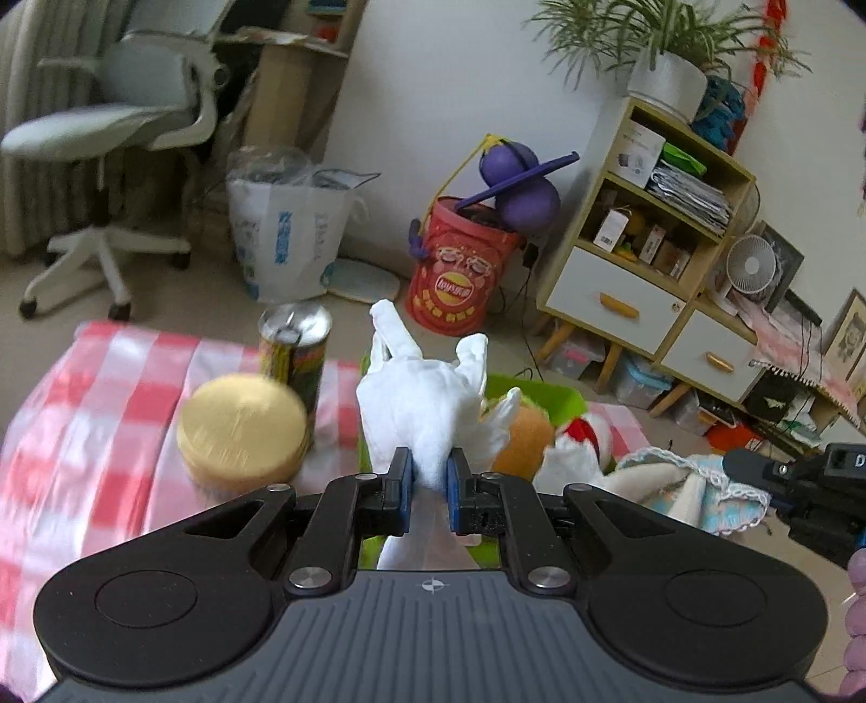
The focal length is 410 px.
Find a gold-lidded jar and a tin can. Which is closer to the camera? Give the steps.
Gold-lidded jar: pixel (241, 432), depth ≈ 21.6 cm
Tin can: pixel (295, 346), depth ≈ 26.5 cm
Depths: 21.6 < 26.5
Answer: gold-lidded jar
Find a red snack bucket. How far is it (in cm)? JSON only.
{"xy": [460, 270], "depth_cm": 104.3}
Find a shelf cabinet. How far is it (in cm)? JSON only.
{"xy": [649, 259], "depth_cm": 100.1}
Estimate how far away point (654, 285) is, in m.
0.914
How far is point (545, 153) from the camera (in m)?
1.032
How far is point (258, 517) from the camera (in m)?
0.077
